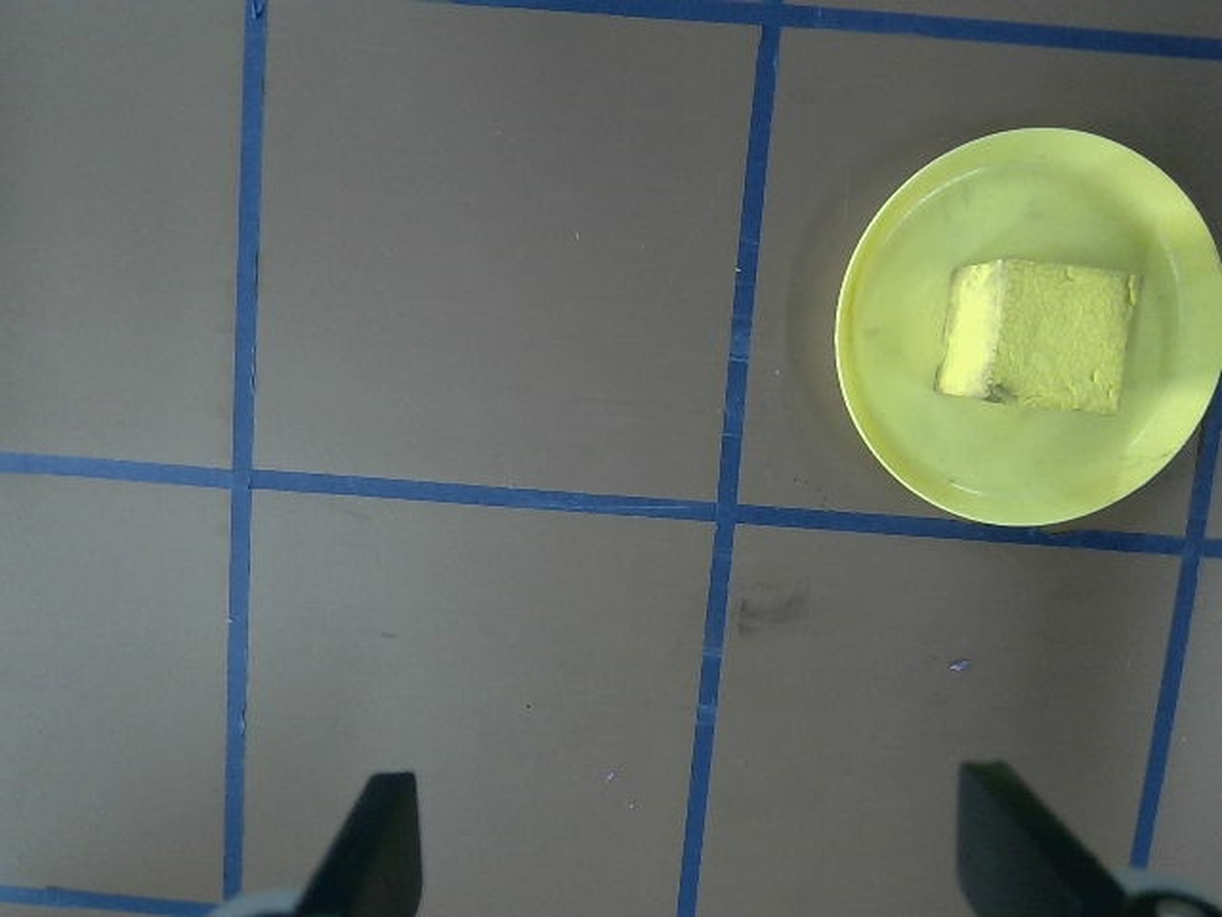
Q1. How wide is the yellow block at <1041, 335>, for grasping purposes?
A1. 8cm

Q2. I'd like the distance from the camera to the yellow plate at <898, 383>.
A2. 43cm

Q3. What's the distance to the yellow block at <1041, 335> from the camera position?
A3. 37cm

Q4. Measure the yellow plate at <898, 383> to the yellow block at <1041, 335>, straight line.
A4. 8cm

